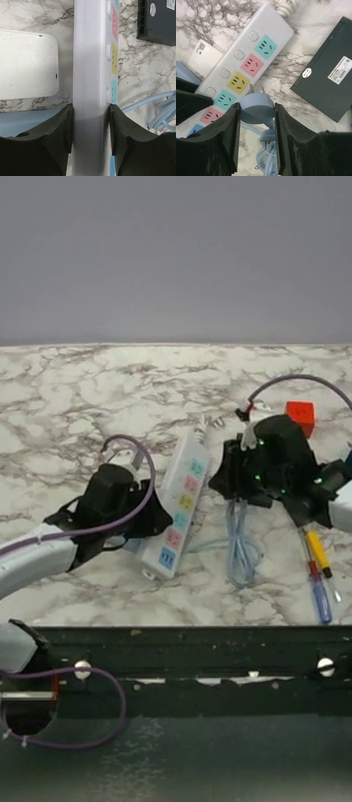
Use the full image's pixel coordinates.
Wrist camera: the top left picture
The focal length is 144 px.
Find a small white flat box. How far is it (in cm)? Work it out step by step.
Pixel: (17, 67)
Edges: (19, 31), (19, 98)
Apparent size = 98 - 31 = 67 px
Real size ~ 6.8 cm
Depth = focal length * real size / apparent size = 144 * 6.8 / 67 = 14.6 cm
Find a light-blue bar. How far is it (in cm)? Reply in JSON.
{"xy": [13, 123], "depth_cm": 14.3}
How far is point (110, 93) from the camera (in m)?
0.141
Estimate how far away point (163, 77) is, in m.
0.291
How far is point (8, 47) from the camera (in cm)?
14.1
